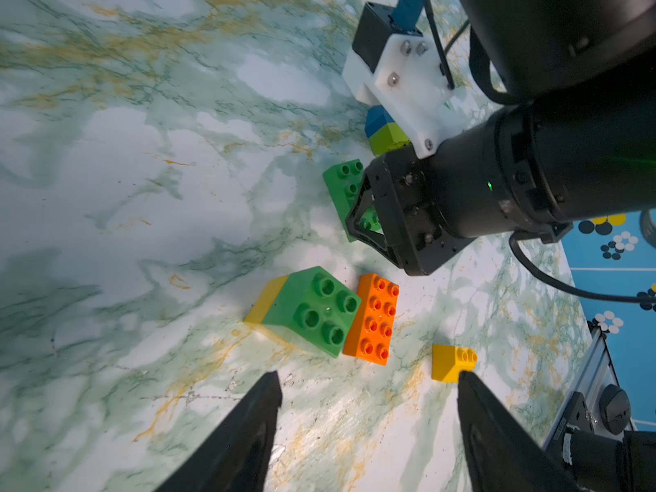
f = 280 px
Please report the distance between the lens and the small orange sloped lego brick at (368, 340). Use centimetres. Digits only.
21.4
How wide should I open the fingers to get around the yellow brick at (453, 359)? Use centimetres. Digits only.
4.1
Depth to the green square brick at (313, 308), please. Use centimetres. Digits only.
13.0
